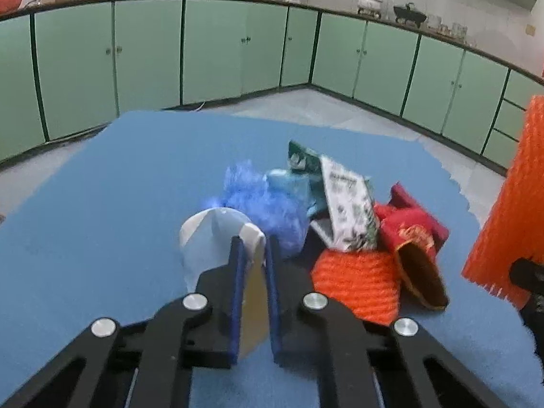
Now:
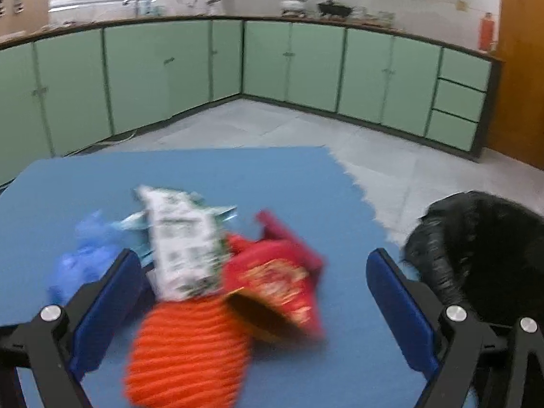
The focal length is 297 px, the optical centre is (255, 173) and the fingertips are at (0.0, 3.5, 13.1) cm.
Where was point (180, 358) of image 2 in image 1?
[354, 302]
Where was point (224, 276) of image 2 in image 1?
[377, 233]
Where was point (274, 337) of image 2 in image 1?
[418, 292]
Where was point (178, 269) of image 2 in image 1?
[343, 222]
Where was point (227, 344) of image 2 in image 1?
[388, 293]
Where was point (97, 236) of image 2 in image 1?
[251, 184]
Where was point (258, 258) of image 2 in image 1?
[405, 222]
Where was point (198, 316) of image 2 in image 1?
[359, 267]
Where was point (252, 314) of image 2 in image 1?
[410, 267]
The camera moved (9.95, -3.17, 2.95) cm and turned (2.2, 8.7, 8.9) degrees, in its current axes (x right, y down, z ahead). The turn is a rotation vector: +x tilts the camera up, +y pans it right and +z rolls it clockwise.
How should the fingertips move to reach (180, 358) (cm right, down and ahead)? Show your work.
Same point in image 1: (354, 302)
Lens distortion: too large to triangulate
Estimated depth ≈ 15.0 cm
Right of the camera ≈ -4.6 cm
Down from the camera ≈ 11.2 cm
From the fingertips = (right, down, depth) − fingertips = (-4.6, 11.2, 15.0) − (0.0, 3.5, 13.1) = (-4.6, 7.7, 1.9) cm
Would the fingertips close on that exact spot? no
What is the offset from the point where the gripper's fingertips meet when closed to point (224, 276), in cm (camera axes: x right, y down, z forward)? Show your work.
Same point in image 1: (377, 233)
Lens distortion: too large to triangulate
Estimated depth ≈ 20.2 cm
Right of the camera ≈ -2.3 cm
Down from the camera ≈ 7.3 cm
From the fingertips = (right, down, depth) − fingertips = (-2.3, 7.3, 20.2) − (0.0, 3.5, 13.1) = (-2.3, 3.8, 7.1) cm
Would the fingertips close on that exact spot? no
